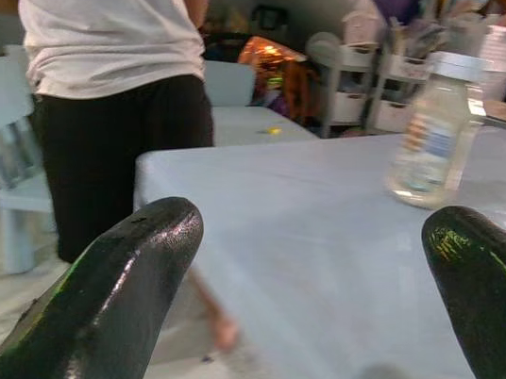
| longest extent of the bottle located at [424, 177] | 132 mm |
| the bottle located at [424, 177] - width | 54 mm |
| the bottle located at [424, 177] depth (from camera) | 348 mm |
